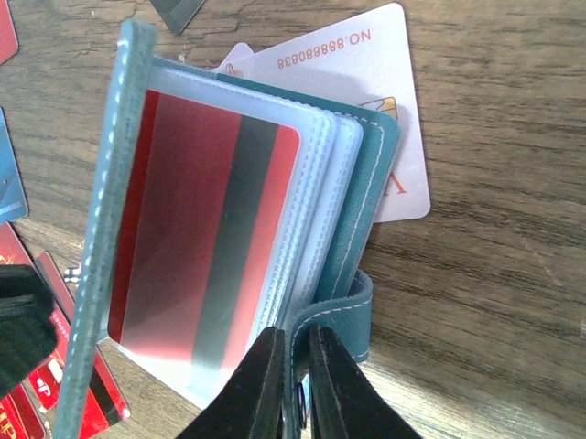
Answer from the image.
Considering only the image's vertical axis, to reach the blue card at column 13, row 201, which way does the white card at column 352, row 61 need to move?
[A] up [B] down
B
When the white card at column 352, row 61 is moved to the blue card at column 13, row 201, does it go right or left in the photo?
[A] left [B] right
A
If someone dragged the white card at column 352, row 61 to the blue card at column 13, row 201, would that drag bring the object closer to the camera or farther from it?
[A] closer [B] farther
B
